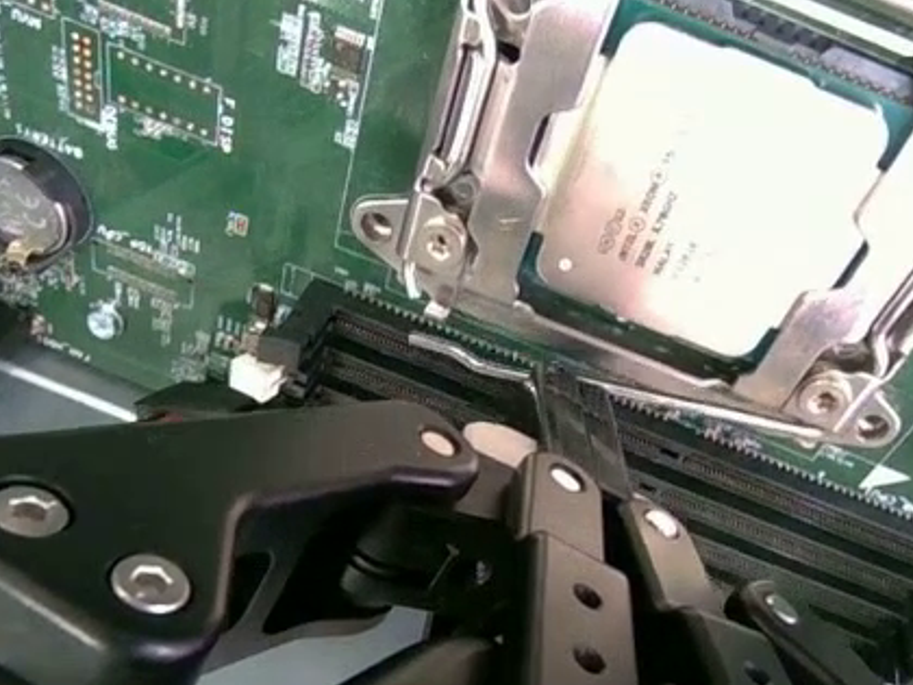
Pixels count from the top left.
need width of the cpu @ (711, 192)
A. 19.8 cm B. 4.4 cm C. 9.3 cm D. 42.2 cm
B
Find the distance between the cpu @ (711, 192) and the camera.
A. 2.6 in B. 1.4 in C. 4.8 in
C
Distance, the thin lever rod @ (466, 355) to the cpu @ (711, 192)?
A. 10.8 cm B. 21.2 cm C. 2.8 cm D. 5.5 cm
D
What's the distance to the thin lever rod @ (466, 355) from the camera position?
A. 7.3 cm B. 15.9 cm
B
